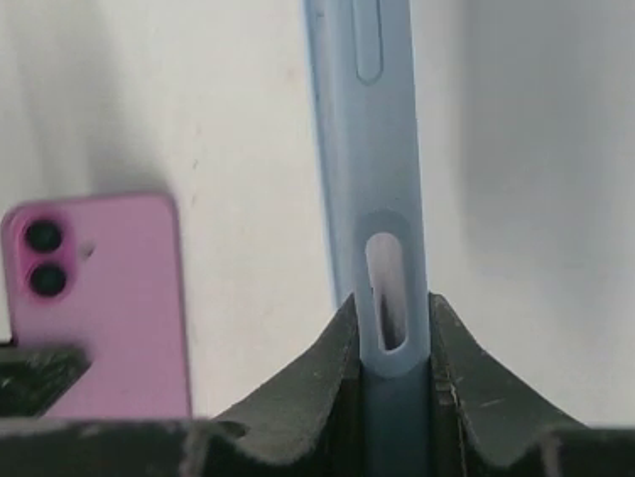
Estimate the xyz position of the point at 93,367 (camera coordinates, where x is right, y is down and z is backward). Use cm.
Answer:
(-9.2, 5.4, -29.2)

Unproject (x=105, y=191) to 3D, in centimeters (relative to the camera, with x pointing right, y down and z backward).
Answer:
(-10.5, -2.4, -35.0)

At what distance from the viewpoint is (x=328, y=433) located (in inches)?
3.07

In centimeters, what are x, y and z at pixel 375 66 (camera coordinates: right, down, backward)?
(0.7, -2.1, -7.9)

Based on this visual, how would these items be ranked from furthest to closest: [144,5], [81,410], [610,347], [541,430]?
[144,5] → [81,410] → [610,347] → [541,430]

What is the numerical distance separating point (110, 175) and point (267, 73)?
108 mm

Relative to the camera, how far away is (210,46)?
11.85 inches

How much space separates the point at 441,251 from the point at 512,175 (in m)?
0.041

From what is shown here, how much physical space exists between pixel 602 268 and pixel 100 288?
20.4cm

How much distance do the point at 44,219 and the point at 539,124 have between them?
0.646 ft

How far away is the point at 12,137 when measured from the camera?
382 millimetres

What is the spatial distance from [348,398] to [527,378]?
0.561 ft

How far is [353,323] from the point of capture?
119 millimetres

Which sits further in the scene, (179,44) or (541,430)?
(179,44)

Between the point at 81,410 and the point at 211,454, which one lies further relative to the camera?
the point at 81,410

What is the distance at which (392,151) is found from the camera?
8.2cm

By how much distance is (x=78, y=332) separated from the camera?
28.8 centimetres

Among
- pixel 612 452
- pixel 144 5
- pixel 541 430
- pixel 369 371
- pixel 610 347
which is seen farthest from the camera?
pixel 144 5

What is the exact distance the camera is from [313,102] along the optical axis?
27.7 cm

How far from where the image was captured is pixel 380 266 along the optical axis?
88mm

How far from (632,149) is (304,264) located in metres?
0.143

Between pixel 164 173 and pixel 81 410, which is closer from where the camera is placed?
pixel 81 410

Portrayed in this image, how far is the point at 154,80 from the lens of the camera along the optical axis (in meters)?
0.322
